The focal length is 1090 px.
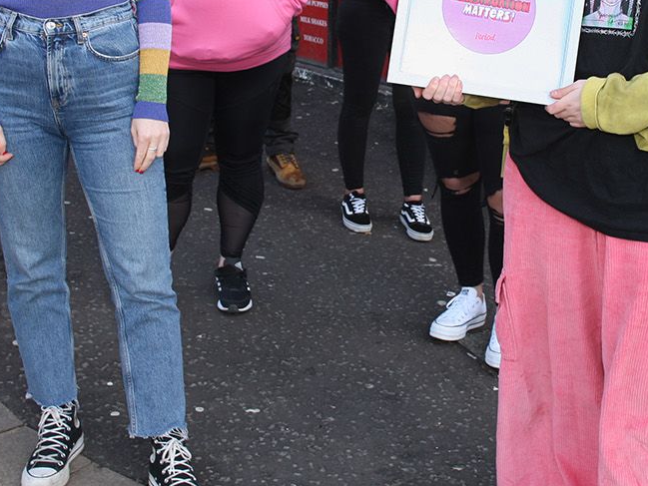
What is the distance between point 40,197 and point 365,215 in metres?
2.50

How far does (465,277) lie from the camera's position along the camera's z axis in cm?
411

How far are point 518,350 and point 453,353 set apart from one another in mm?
1349

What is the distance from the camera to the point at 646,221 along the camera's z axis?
2.29m

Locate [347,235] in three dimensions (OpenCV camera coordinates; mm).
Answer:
(118, -42, 5187)

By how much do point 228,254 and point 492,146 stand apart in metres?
1.17

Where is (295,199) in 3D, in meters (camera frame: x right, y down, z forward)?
(-0.15, -0.23, 5.70)

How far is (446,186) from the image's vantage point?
154 inches

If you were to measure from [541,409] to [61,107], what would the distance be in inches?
55.8

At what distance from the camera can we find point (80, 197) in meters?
5.75

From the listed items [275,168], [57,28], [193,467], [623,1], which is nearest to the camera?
[623,1]

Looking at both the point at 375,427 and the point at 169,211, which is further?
the point at 169,211

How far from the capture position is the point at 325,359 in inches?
155

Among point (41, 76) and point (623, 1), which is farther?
point (41, 76)

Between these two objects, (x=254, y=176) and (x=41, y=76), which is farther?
(x=254, y=176)

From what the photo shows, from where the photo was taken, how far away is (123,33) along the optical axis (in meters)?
2.77

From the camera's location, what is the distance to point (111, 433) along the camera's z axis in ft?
11.3

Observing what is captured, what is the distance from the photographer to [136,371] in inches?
118

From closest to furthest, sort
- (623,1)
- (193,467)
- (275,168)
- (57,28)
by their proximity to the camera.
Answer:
(623,1) < (57,28) < (193,467) < (275,168)

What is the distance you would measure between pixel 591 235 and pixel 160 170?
1.17 meters

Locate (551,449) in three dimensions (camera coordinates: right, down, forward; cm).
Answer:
(56, 51, 270)

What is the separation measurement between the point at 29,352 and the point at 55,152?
0.59m

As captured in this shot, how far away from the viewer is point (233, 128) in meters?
4.02
